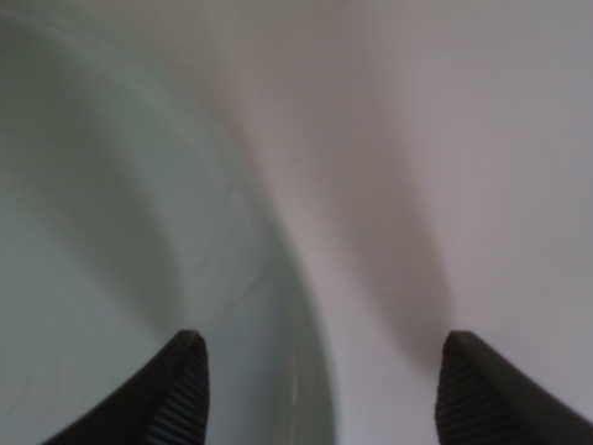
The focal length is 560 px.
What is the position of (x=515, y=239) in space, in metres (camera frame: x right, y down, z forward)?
(0.043, 0.003, 0.112)

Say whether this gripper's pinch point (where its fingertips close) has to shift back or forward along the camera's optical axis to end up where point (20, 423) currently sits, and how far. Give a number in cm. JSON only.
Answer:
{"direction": "forward", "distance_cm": 2.0}

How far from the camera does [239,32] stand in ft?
0.35

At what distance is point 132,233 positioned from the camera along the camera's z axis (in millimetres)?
121

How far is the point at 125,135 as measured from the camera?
11.5cm

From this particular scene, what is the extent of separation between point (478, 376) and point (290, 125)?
57mm

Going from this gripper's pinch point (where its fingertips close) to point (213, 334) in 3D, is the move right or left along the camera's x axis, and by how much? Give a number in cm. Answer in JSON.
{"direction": "left", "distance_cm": 2.4}

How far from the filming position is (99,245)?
0.12 metres

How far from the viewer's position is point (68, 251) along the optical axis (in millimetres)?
124

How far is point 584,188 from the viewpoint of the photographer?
10.8 centimetres

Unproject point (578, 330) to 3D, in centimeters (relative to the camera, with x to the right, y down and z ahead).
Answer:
(5.7, 2.2, 11.5)

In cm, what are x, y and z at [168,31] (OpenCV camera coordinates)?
(-2.5, -3.7, 10.8)

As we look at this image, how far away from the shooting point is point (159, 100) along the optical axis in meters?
0.11

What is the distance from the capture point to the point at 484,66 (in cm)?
10.4

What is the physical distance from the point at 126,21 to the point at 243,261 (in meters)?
0.05

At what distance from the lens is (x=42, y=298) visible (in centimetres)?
12.9

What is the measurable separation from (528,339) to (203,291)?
0.07 m

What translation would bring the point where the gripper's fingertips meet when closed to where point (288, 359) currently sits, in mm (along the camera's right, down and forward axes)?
(-7, -2, 7)

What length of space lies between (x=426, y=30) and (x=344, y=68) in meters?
0.02

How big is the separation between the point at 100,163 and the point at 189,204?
0.82 inches

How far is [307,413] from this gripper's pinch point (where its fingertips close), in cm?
1.6

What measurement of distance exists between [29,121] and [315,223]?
0.210ft

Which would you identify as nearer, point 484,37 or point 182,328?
point 484,37
